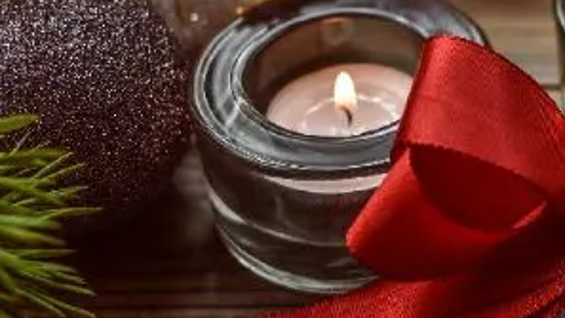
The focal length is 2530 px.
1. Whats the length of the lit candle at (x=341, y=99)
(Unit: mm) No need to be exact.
36
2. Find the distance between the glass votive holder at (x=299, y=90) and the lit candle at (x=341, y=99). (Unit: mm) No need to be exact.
19
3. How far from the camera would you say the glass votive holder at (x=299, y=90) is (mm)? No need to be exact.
632
